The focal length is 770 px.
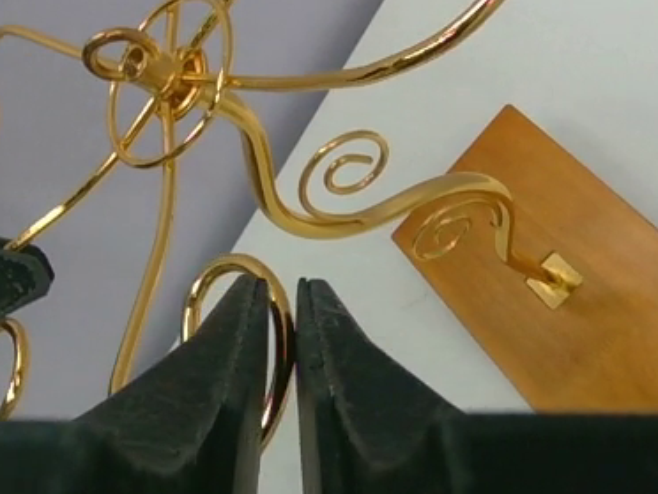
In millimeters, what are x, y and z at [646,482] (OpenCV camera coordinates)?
(13, 10, 33)

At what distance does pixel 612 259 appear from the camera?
1.486ft

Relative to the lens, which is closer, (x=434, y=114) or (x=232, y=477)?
(x=232, y=477)

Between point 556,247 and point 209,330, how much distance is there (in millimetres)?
397

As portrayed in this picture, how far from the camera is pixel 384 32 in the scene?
0.658 meters

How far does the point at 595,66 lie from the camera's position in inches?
20.77

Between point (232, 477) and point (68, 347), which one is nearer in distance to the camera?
point (232, 477)

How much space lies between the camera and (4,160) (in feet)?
1.739

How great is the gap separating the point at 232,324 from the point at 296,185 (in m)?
0.545

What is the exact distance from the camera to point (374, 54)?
657mm

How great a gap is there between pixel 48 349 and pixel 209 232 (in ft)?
0.537

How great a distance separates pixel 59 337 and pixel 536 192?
38.7 centimetres

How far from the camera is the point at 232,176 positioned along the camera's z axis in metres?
0.663

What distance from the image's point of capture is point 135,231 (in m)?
0.623

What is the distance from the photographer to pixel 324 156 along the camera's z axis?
0.641 meters

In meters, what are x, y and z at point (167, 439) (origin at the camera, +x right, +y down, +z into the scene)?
(-0.015, 0.018, 0.072)

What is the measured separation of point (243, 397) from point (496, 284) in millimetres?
408

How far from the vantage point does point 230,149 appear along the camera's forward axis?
0.650 metres

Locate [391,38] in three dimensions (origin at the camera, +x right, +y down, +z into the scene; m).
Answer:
(0.053, -0.179, 0.650)

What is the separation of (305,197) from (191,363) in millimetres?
545

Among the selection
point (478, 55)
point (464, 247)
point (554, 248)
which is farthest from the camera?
point (478, 55)

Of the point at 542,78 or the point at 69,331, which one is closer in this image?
the point at 542,78

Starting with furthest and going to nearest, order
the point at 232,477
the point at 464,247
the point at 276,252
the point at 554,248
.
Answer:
the point at 276,252
the point at 464,247
the point at 554,248
the point at 232,477
